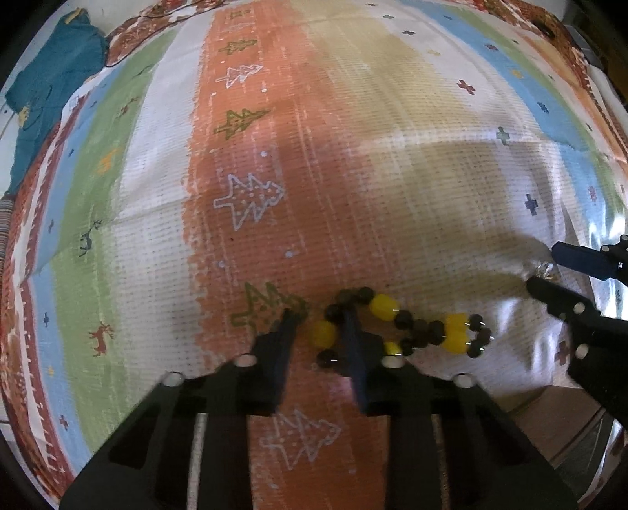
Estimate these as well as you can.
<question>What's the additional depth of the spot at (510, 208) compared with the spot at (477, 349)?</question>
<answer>0.025 metres.</answer>
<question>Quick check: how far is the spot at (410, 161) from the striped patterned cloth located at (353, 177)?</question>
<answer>0.038 metres.</answer>
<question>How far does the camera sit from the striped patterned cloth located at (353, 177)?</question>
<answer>0.131 metres.</answer>
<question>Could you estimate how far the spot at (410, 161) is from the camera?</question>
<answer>0.130 metres.</answer>
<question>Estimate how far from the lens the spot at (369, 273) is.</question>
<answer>0.120 metres.</answer>
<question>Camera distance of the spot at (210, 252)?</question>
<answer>0.124 metres.</answer>
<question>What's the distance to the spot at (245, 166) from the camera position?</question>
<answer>0.136 metres.</answer>
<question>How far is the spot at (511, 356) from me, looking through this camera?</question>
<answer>0.102 metres.</answer>
